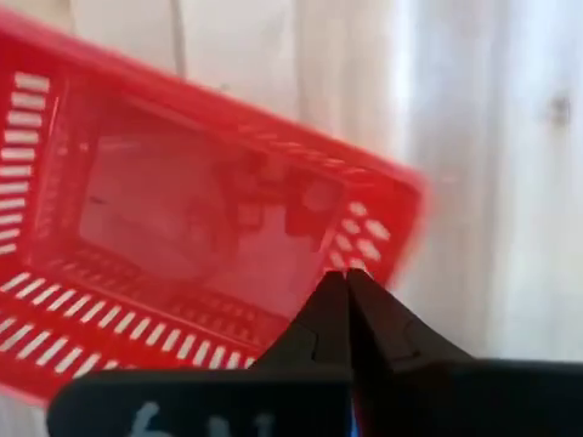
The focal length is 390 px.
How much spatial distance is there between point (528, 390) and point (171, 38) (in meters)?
0.16

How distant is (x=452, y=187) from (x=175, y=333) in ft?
0.43

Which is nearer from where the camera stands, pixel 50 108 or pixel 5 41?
pixel 5 41

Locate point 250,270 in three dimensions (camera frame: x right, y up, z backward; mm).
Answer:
(-18, -22, -171)

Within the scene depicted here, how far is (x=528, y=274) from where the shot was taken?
0.543 ft

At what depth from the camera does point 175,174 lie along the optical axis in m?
0.17

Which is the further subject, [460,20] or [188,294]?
[188,294]

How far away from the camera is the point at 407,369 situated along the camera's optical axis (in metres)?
0.06

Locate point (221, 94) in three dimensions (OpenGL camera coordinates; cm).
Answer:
(-2.8, 5.0, -15.7)

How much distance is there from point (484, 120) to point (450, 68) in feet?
0.08

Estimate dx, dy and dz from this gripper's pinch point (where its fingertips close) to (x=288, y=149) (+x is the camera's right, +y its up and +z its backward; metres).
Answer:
(-0.013, 0.047, -0.051)

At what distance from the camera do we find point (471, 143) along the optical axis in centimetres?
15.7

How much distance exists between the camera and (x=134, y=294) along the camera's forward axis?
174 mm

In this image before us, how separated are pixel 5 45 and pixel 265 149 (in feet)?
0.32

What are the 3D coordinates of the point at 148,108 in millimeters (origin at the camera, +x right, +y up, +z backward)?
(-58, 44, -160)

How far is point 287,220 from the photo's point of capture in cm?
16.6

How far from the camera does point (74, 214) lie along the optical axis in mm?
171

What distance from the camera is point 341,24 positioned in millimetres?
151

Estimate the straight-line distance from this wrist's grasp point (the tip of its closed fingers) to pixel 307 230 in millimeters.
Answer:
59

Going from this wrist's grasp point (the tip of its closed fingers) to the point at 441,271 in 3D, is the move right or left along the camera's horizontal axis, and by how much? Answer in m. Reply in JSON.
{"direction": "right", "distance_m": 0.052}

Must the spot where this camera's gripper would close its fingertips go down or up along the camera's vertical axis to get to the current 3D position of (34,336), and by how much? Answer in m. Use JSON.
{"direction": "down", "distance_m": 0.023}

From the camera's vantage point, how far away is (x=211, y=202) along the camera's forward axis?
0.546ft

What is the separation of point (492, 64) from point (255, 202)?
0.352 ft

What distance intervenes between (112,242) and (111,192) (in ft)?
0.07

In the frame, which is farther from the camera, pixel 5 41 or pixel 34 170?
pixel 34 170
